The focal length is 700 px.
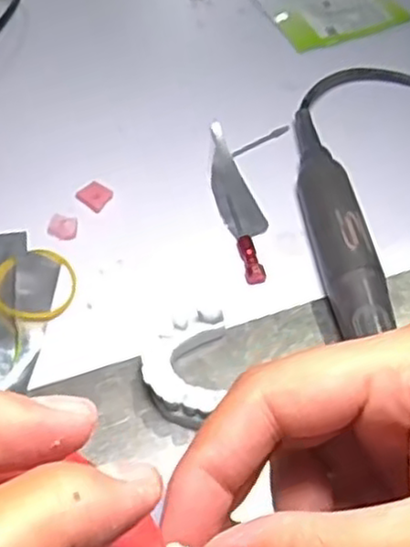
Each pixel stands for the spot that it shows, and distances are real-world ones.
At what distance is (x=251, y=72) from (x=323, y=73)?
0.044 m

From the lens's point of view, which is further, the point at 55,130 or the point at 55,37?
the point at 55,37

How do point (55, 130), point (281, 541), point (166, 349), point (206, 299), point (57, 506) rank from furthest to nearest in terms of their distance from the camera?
point (55, 130), point (206, 299), point (166, 349), point (281, 541), point (57, 506)

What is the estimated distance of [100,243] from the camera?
0.358 metres

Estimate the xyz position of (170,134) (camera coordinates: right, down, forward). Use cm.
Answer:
(-2.0, -7.9, 40.1)

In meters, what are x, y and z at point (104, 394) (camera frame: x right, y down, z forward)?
(-0.044, 0.053, 0.310)

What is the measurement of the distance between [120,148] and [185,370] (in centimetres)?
14.5

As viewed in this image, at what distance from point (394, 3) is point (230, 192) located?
0.207m

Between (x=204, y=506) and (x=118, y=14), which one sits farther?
(x=118, y=14)

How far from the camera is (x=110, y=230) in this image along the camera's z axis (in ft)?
1.193

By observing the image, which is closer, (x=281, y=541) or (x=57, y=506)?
(x=57, y=506)

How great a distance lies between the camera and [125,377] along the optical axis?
31.4 centimetres

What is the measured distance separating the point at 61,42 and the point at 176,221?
162 mm

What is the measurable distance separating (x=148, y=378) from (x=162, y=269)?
7.2 cm

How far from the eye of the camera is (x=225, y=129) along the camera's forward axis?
1.313 ft

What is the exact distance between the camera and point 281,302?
0.339 metres

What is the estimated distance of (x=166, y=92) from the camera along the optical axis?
42.4 cm

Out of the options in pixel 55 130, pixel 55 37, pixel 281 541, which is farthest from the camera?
pixel 55 37

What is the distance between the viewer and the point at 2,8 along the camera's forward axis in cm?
45.9

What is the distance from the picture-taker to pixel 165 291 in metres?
0.345

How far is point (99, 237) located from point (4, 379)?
0.089 meters

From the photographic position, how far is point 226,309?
0.339m

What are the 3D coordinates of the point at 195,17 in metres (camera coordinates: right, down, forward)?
(-0.006, -0.171, 0.471)
